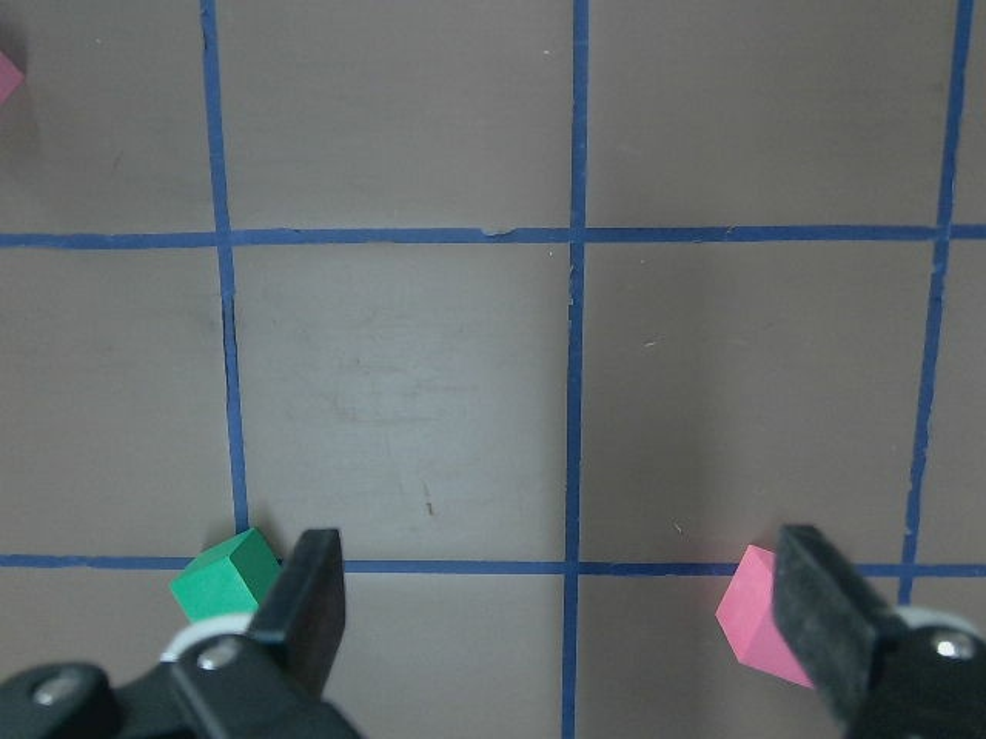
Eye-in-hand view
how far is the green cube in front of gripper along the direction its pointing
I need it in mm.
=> Depth-wise, along the approach, the green cube lies in front of the fingers by 286 millimeters.
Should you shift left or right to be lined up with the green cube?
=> Relative to the end effector, the green cube falls on the left.
